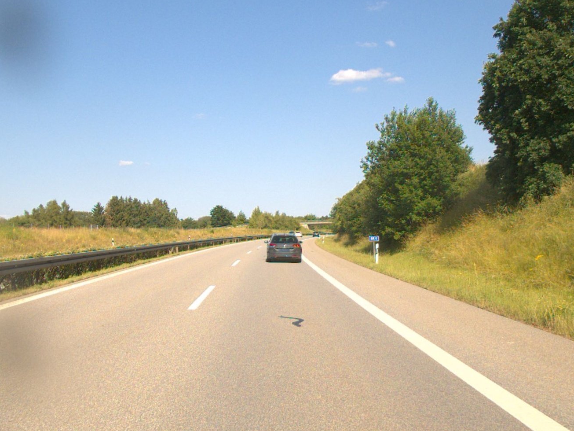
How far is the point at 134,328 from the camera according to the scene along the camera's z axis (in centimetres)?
1093

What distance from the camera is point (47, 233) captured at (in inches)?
3018

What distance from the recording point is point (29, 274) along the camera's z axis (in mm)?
18631

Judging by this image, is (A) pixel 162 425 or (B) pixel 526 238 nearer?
(A) pixel 162 425

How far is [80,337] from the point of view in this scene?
10.0m

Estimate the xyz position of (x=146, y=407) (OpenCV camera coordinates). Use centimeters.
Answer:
(-122, 158, 612)

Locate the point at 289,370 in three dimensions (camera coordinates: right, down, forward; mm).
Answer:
(31, 1632, 7849)

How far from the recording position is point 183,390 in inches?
266

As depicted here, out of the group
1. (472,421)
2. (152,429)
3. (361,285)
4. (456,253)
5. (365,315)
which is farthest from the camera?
(456,253)

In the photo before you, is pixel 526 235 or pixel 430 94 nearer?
pixel 526 235

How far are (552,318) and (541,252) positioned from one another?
32.1 feet

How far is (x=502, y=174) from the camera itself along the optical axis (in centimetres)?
3311

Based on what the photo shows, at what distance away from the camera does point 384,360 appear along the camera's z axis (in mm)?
8474

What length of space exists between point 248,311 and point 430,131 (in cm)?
3629

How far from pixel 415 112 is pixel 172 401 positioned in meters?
44.8

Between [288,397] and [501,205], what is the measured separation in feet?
95.9

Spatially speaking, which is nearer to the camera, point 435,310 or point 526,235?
point 435,310

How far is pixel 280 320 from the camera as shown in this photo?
40.0 feet

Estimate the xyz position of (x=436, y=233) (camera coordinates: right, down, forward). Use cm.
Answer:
(765, 92, 3663)

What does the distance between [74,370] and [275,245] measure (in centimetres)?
2640

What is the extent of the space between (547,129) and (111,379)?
2694 centimetres

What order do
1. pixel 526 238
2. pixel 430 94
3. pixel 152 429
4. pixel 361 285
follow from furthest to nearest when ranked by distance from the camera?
1. pixel 430 94
2. pixel 526 238
3. pixel 361 285
4. pixel 152 429

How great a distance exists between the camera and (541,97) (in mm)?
35887
